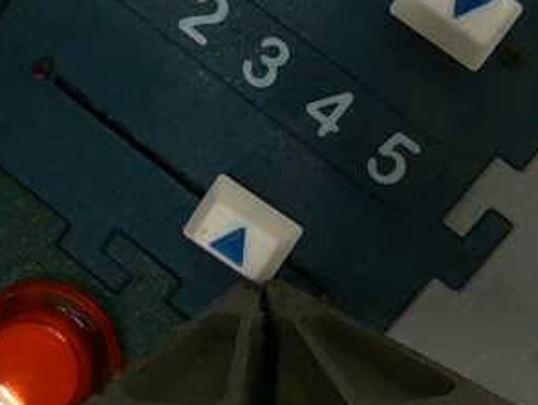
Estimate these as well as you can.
If you slide a card upward over the picture from the bottom, which of the bottom slider @ (244, 231) or the twin top slider @ (456, 8) disappears later?
A) the bottom slider
B) the twin top slider
Answer: B
If the photo were rotated a quarter turn counterclockwise, would the twin top slider @ (456, 8) end up nearer the bottom or top?
A) bottom
B) top
Answer: B
From the camera's view, to catch the bottom slider @ (244, 231) before it topples sideways into the twin top slider @ (456, 8), put the support on its left or right side?
A) right
B) left
Answer: A
